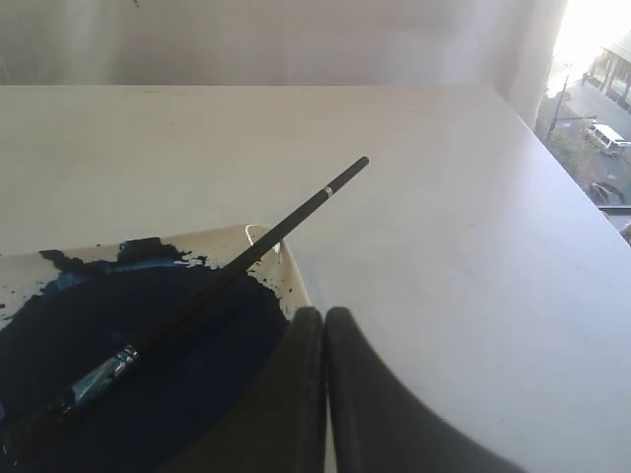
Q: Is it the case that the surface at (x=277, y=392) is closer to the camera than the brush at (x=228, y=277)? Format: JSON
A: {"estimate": true}
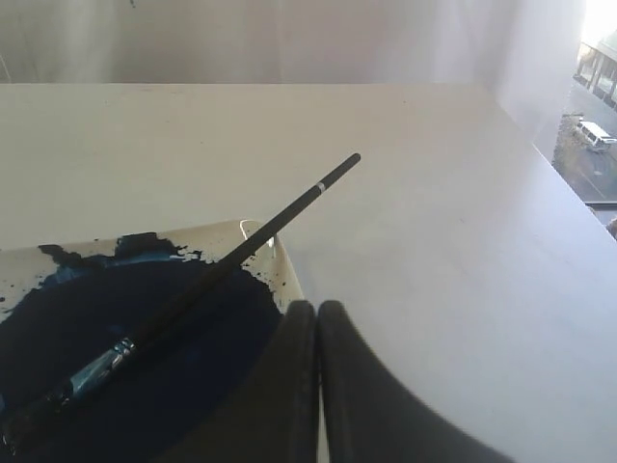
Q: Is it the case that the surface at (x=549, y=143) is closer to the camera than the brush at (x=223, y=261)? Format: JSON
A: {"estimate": false}
